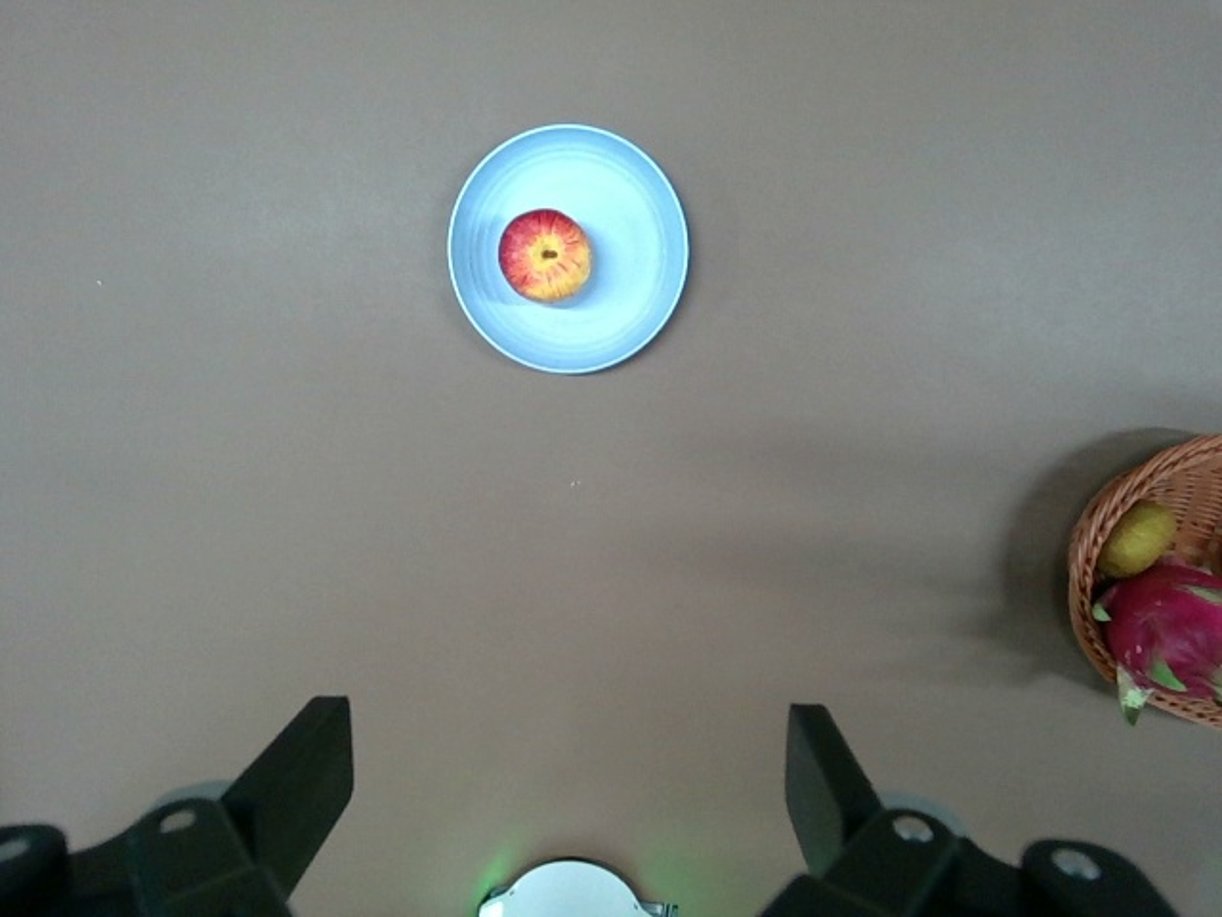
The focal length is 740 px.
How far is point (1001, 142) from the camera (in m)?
0.609
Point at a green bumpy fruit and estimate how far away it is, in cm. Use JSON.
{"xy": [1142, 533], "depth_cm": 60.1}
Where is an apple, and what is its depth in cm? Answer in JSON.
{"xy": [545, 253], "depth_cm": 57.3}
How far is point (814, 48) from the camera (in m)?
0.599
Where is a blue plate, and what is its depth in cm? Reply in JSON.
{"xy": [575, 170], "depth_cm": 61.0}
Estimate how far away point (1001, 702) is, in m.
0.704
